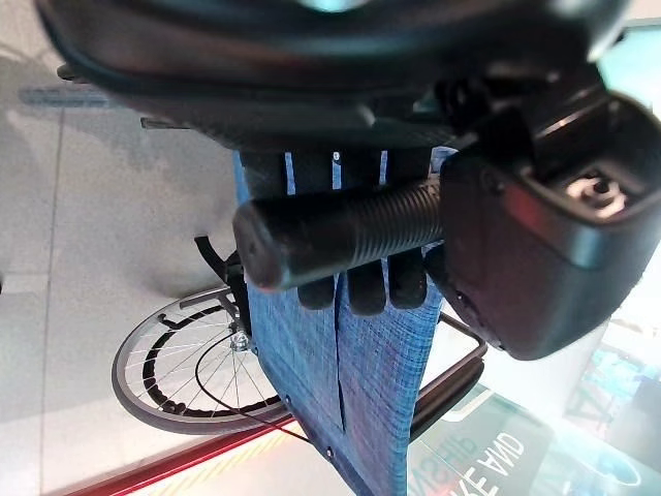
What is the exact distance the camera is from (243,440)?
46.06 inches

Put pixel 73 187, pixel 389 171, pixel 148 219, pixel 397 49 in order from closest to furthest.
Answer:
pixel 397 49 < pixel 389 171 < pixel 73 187 < pixel 148 219

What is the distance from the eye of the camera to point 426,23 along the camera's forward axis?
44 millimetres

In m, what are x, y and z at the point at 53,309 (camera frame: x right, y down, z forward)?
(-0.629, 0.111, 0.672)

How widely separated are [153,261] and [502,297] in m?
0.872

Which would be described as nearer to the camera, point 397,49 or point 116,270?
point 397,49

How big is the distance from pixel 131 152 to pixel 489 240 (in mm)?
809

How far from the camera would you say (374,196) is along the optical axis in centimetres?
9.4

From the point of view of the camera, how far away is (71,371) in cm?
73.4

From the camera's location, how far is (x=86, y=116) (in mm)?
599

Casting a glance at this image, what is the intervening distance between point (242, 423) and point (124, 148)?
60.1 cm

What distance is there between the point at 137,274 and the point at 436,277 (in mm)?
845

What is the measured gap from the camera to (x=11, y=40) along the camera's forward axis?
490 millimetres

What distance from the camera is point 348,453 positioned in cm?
37.6

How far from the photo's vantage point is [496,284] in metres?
0.071

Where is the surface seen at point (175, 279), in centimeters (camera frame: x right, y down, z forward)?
(-45.0, 5.6, 82.8)

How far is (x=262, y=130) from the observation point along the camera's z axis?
6.4cm

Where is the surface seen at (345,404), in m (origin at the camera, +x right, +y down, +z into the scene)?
(0.000, 0.164, 0.352)

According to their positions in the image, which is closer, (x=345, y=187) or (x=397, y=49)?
(x=397, y=49)

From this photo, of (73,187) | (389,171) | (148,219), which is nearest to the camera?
(389,171)

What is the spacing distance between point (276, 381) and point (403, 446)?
0.320 metres

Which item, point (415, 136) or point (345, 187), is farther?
point (345, 187)

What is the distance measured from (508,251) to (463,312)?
3.1 cm
